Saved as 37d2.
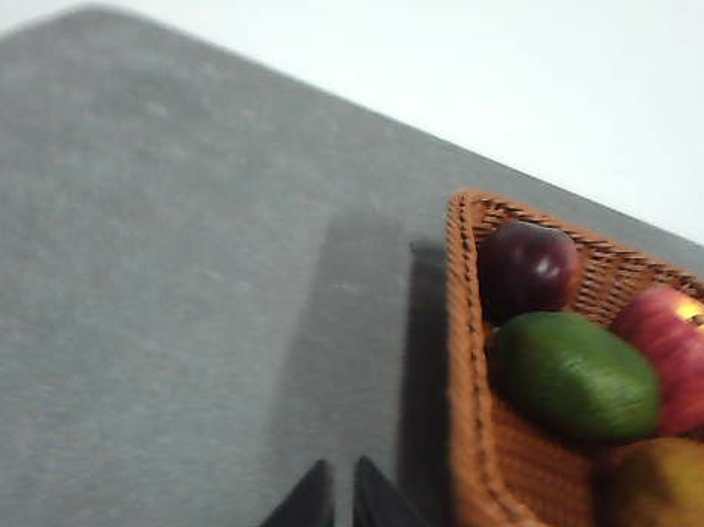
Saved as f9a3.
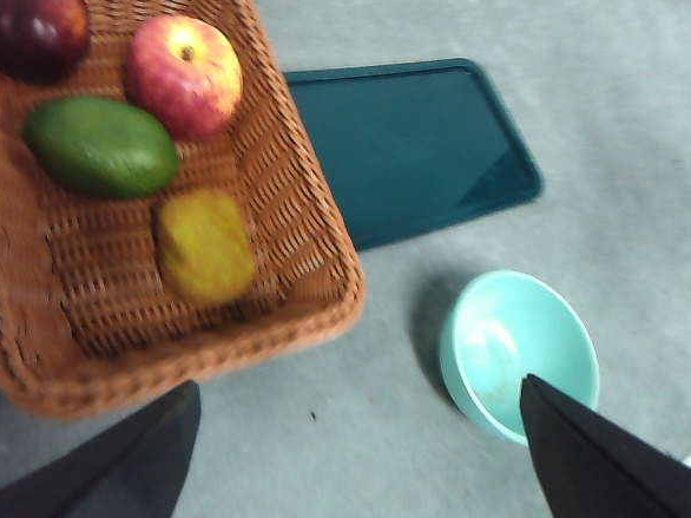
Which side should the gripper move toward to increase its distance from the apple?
right

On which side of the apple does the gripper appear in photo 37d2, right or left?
left

